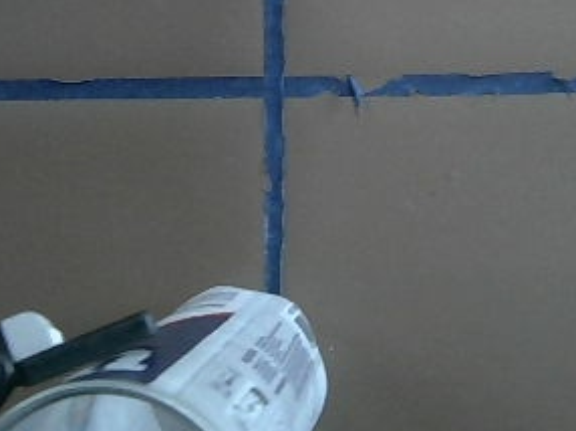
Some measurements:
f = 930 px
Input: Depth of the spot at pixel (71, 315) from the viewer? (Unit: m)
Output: 0.436 metres
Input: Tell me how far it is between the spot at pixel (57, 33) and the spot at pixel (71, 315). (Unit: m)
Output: 0.132 metres
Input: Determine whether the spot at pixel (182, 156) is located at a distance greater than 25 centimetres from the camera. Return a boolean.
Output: true
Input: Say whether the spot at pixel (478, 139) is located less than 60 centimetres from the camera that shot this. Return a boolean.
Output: true
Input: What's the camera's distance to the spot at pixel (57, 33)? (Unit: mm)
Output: 435 millimetres
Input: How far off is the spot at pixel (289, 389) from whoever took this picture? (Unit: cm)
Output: 29.7 centimetres
